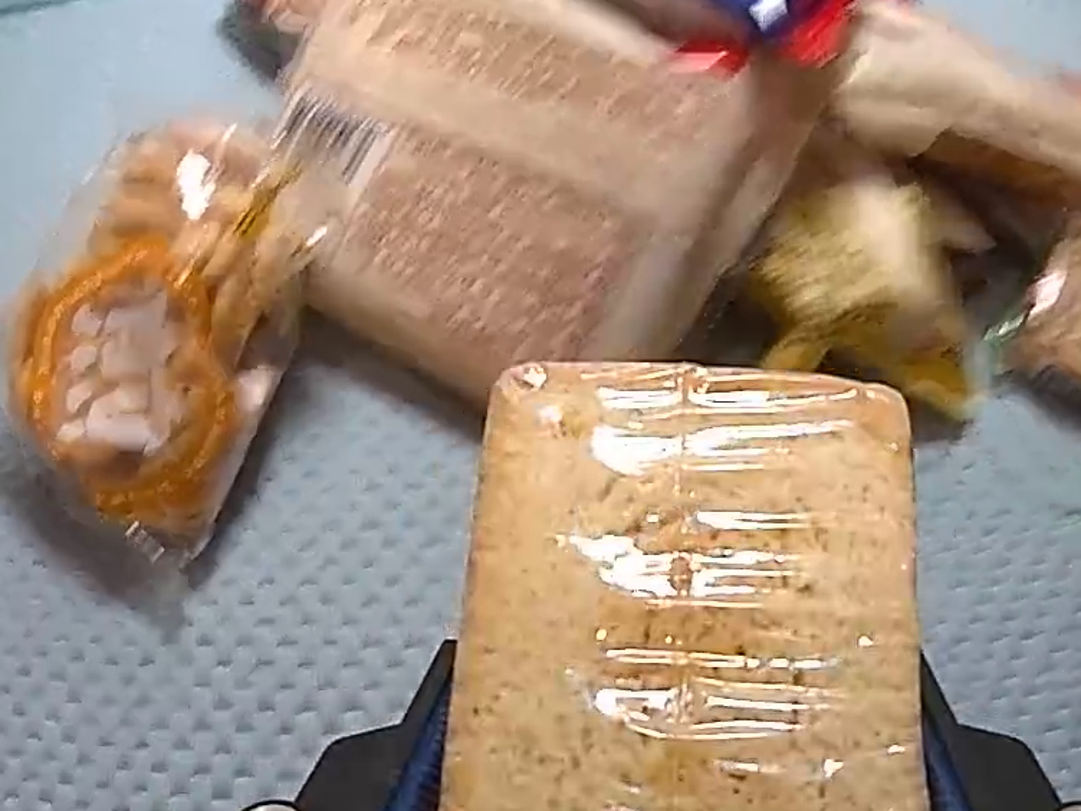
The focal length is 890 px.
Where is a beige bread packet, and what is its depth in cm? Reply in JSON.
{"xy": [683, 778], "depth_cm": 8.8}
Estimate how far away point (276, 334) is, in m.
0.174
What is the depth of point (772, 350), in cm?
18.3
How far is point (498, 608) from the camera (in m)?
0.098
